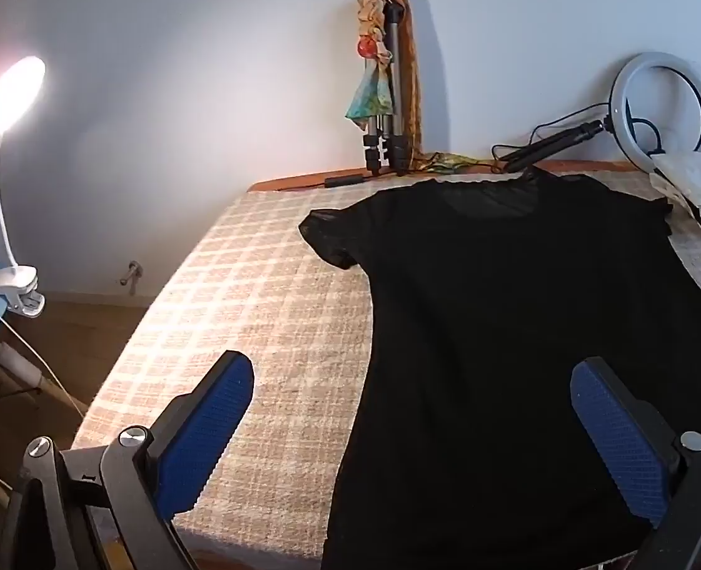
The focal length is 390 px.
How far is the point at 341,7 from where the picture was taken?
21.43 inches

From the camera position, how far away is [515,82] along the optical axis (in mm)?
568

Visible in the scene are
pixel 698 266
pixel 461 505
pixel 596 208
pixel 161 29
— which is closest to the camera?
pixel 461 505

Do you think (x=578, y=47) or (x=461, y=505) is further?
(x=578, y=47)

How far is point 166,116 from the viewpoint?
0.70m

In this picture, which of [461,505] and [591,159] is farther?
[591,159]

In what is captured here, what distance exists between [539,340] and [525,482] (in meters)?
0.13

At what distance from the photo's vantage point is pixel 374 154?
2.139 ft

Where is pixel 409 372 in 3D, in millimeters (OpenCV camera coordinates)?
(47, 72, 305)

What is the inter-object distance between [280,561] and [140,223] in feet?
2.93

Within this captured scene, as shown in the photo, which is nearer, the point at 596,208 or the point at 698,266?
the point at 698,266

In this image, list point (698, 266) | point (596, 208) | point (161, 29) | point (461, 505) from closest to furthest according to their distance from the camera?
point (461, 505) → point (698, 266) → point (596, 208) → point (161, 29)

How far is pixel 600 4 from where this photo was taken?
43.6cm

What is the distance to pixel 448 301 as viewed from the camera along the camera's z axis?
36.1 centimetres

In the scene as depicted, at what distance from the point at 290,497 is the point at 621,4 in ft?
2.80

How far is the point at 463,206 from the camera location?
1.667 ft

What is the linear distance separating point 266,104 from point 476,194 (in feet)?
1.42

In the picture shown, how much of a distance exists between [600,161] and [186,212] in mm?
906

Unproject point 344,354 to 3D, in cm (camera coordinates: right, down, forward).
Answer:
(-0.6, 6.2, 34.4)

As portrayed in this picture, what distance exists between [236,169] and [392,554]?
0.74 m

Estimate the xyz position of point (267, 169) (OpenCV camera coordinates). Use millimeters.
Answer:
(-173, -230, 752)

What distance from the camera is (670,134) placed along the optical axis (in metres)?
0.53

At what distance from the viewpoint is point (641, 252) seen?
35.7 cm
